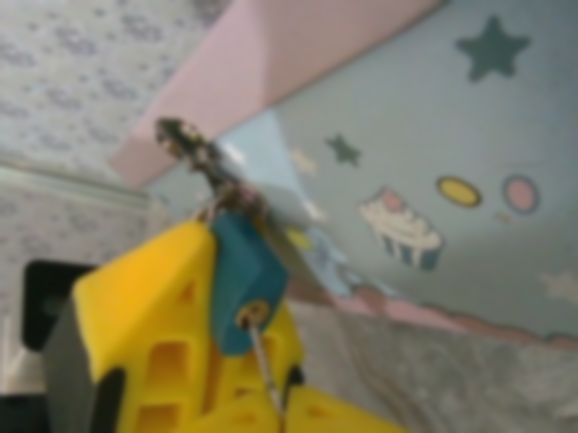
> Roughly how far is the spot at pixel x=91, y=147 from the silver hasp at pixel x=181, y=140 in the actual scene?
0.710 m
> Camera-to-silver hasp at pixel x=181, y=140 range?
0.114 m
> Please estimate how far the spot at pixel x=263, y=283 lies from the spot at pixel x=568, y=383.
0.106 m
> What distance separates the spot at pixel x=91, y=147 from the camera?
0.754 m
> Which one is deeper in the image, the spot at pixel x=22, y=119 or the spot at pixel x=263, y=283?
the spot at pixel x=22, y=119
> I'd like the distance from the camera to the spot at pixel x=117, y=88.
0.635 m
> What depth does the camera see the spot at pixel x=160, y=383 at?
0.100 m
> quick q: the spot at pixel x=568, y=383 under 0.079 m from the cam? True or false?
false
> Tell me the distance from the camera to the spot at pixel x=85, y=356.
0.098 m
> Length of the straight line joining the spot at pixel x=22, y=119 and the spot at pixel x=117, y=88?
0.174 m
